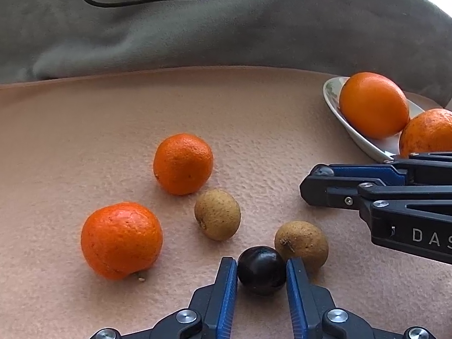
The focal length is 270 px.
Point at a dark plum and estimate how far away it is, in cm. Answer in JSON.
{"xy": [261, 271], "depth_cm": 11.6}
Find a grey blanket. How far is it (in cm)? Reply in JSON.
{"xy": [180, 15], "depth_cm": 20.4}
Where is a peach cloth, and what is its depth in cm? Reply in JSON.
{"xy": [289, 111], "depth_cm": 25.6}
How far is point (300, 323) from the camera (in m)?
0.078
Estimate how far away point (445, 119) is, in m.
0.190
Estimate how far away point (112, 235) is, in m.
0.099
